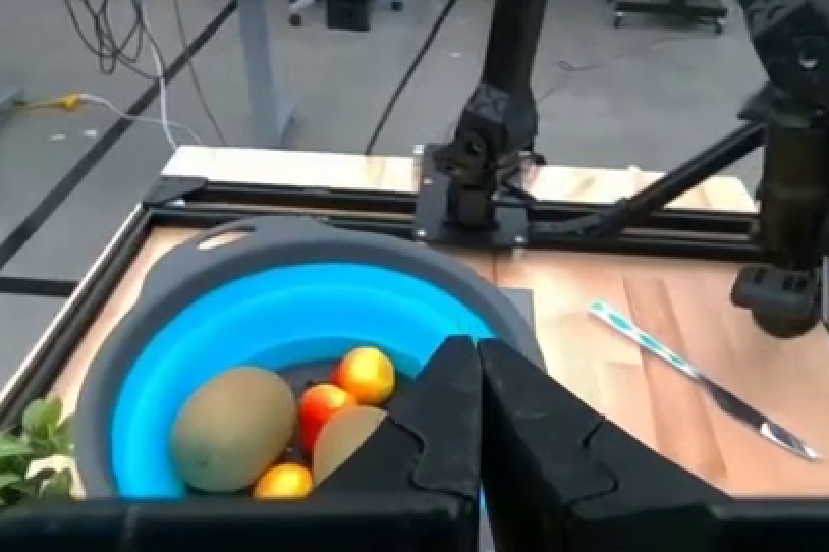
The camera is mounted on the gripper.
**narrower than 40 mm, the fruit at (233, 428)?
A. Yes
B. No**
B

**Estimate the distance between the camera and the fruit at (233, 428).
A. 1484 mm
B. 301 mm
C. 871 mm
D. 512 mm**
B

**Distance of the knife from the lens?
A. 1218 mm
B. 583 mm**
B

